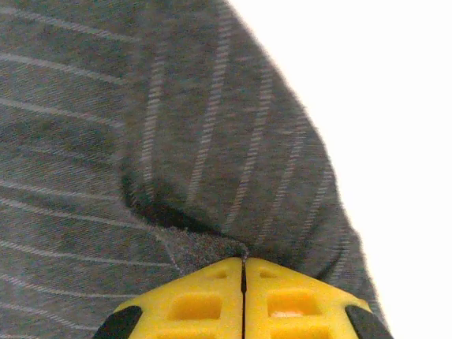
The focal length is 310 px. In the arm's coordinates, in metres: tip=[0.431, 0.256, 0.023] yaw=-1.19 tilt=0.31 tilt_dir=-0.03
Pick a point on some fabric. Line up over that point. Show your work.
Fabric: at (155, 152)
Going straight down, the gripper lands at: (238, 258)
Offset right in the picture ≈ -0.025 m
Offset up in the picture ≈ 0.037 m
Picture right, in the arm's axes = (cos(yaw), sin(yaw)) = (cos(-1.19), sin(-1.19)) = (0.372, -0.928)
Picture up, in the arm's axes = (-sin(yaw), cos(yaw)) = (0.928, 0.372)
Move = offset right * picture right + offset up * picture up = -0.025 * (0.372, -0.928) + 0.037 * (0.928, 0.372) = (0.025, 0.037) m
Goal = tip + move = (0.431, 0.256) + (0.025, 0.037) = (0.456, 0.293) m
Length of the move = sqrt(0.025^2 + 0.037^2) = 0.045 m
Lined up already (within 0.02 m)? 0.045 >= 0.02, so no
